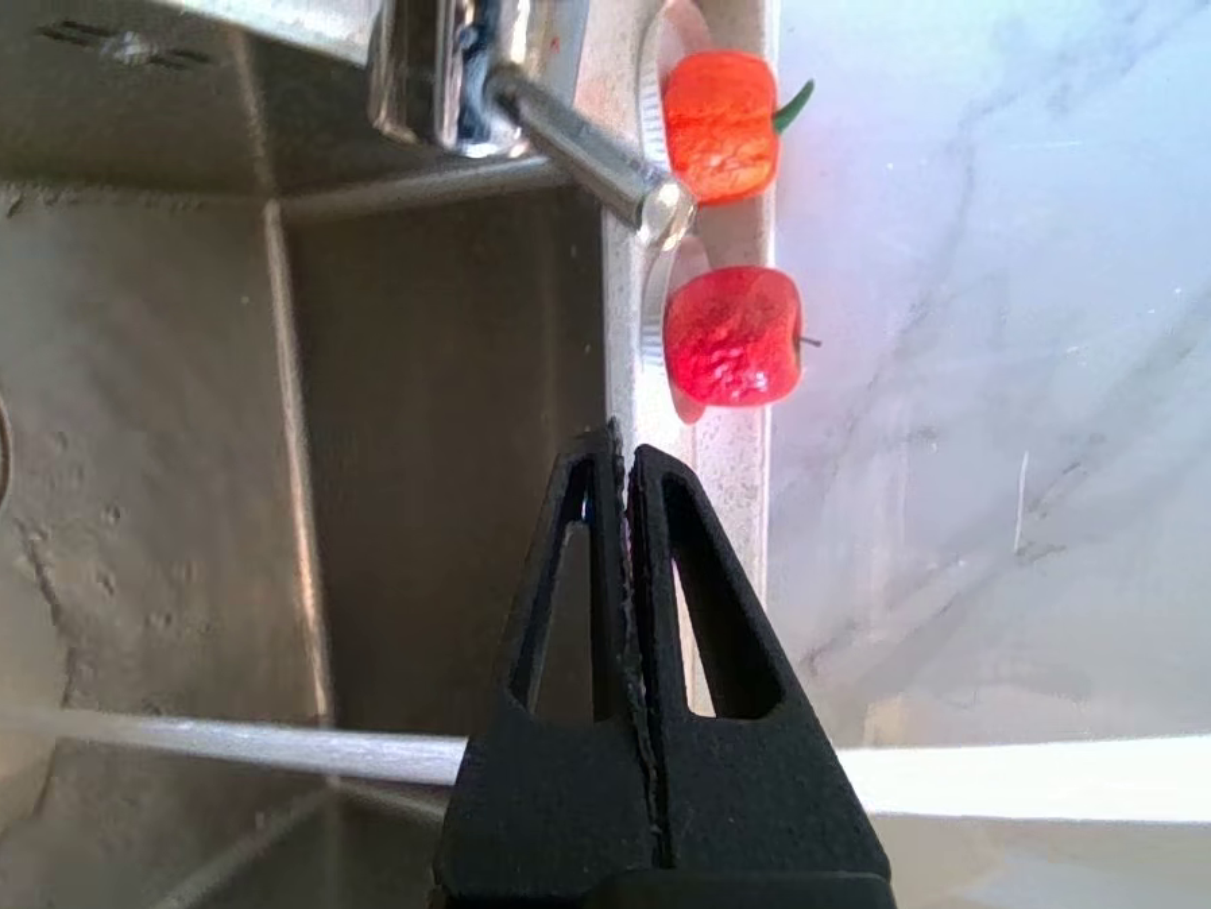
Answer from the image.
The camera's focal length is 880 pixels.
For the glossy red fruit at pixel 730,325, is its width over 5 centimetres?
Yes
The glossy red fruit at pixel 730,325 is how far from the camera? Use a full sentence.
From the viewpoint of this photo, the glossy red fruit at pixel 730,325 is 470 millimetres away.
